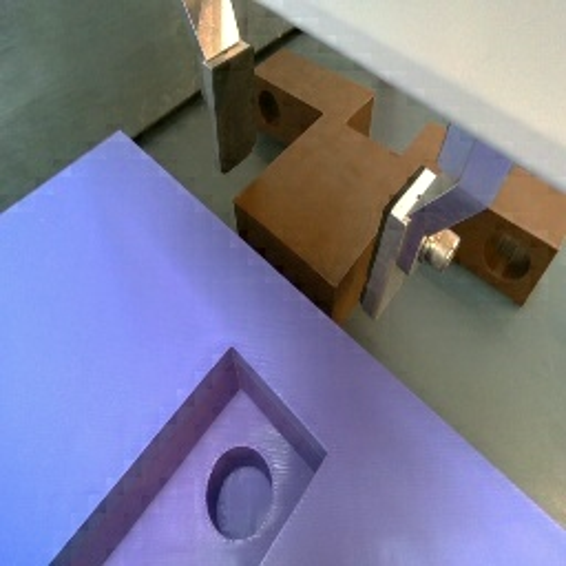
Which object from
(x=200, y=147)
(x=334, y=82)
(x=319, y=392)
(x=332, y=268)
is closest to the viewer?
(x=319, y=392)

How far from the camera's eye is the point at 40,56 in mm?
204

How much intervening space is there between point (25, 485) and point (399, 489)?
88 mm

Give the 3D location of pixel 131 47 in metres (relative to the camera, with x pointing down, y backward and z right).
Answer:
(-0.120, -0.230, -0.097)

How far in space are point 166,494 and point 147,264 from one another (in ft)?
0.17

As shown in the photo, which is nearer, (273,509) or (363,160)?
(273,509)

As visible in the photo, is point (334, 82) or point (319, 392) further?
point (334, 82)

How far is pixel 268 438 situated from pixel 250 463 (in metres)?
0.01

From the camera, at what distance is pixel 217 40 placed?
5.65 inches

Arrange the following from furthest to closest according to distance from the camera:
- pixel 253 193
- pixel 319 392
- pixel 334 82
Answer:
pixel 334 82 > pixel 253 193 > pixel 319 392

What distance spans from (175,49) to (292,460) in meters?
0.23

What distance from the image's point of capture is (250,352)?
96 millimetres

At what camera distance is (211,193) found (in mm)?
211

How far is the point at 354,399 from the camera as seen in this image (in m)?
0.09

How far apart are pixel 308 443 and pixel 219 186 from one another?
6.00 inches

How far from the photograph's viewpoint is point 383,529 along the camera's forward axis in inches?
2.89

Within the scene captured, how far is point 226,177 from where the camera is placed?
0.22m

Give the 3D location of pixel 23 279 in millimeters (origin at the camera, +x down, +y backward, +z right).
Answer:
(-1, -113, -83)

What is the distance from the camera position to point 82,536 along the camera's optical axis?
79 millimetres

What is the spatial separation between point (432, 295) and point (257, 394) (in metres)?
0.11

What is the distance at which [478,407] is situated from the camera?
13.9 cm

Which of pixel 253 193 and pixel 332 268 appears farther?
pixel 253 193

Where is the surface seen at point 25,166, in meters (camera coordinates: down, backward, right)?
(-0.052, -0.201, -0.147)
